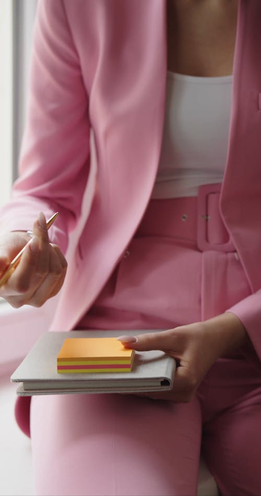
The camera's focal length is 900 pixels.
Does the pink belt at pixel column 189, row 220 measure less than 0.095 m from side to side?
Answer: yes
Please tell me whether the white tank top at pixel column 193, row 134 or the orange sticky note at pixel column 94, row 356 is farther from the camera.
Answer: the white tank top
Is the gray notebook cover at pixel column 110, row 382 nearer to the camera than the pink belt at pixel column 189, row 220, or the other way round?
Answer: the gray notebook cover
